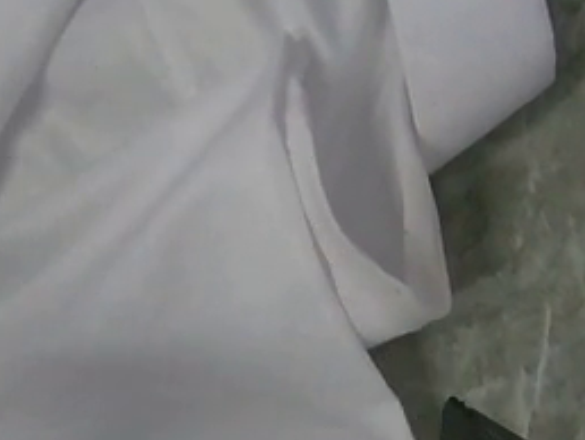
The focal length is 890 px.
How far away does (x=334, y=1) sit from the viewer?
1.029ft

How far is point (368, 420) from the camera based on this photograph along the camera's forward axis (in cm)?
29.3

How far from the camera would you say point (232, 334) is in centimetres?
30.8

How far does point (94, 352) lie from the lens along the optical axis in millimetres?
336

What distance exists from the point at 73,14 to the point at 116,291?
0.370 feet

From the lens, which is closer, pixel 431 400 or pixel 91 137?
pixel 431 400

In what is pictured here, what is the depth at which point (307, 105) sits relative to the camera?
28.3 cm

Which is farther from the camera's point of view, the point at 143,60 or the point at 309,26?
the point at 143,60

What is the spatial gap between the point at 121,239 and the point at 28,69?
3.46 inches

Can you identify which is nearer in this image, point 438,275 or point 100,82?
point 438,275

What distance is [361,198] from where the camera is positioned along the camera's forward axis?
0.893 ft

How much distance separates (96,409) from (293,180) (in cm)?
13.0

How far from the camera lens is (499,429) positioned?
12.8 centimetres

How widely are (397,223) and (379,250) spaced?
0.050 ft

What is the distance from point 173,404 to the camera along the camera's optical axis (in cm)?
32.4

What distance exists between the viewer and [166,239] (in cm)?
31.9

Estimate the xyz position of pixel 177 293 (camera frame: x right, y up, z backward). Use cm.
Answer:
(-4.1, -2.7, -31.7)

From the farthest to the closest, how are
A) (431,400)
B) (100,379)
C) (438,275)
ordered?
(100,379)
(431,400)
(438,275)

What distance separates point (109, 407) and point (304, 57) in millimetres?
150

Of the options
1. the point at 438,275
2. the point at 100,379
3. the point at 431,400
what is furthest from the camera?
the point at 100,379

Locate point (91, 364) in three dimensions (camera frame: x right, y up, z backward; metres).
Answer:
(-0.078, -0.056, -0.337)

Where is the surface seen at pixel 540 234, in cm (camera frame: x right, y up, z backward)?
(7.9, -0.5, -29.2)

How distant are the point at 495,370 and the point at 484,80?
0.305ft
